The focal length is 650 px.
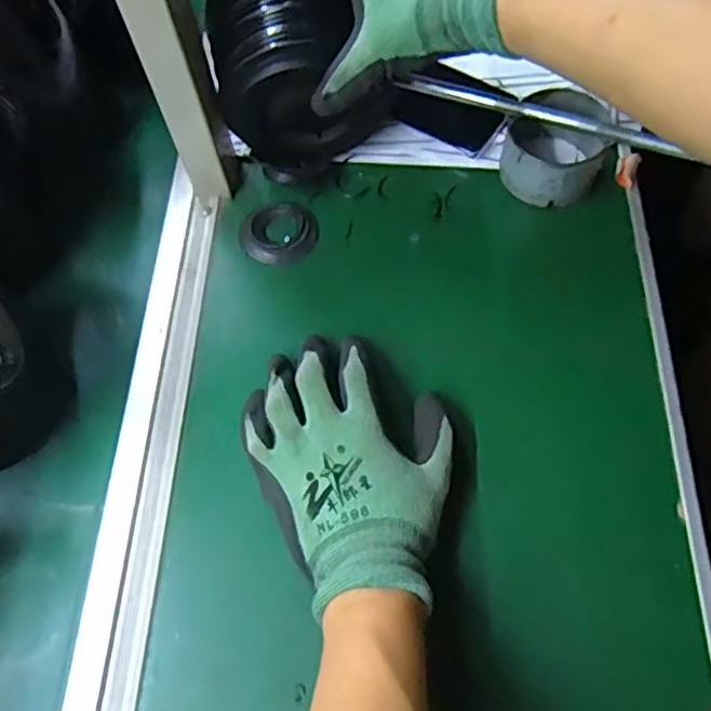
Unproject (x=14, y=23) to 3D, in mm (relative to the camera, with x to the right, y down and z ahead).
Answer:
(-243, -237, 465)

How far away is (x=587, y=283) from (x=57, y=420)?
39.7 centimetres

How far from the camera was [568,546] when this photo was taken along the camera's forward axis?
40.1 centimetres

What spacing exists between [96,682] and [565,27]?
431mm

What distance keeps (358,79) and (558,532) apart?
1.023 ft

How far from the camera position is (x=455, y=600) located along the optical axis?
387mm

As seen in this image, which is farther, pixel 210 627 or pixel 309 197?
pixel 309 197

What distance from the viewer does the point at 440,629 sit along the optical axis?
1.240 ft

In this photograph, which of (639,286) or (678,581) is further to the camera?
(639,286)

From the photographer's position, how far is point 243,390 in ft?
1.51

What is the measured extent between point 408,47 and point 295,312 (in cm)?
19.6

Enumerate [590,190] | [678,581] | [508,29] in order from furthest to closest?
[590,190], [678,581], [508,29]

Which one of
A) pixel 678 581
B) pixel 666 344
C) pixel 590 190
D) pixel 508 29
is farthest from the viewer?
pixel 590 190

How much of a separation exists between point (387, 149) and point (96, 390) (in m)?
0.30

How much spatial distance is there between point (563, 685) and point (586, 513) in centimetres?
10.0

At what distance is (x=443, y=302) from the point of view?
0.48m

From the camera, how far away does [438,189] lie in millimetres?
528

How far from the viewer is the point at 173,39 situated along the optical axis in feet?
1.30

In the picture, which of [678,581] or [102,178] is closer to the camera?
[678,581]

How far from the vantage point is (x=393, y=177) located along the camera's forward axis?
1.748ft

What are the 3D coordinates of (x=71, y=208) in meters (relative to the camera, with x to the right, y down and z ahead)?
(-0.219, -0.114, 0.502)

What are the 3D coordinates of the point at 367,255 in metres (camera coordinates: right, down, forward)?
(0.010, -0.077, 0.502)

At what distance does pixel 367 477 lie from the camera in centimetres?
37.7
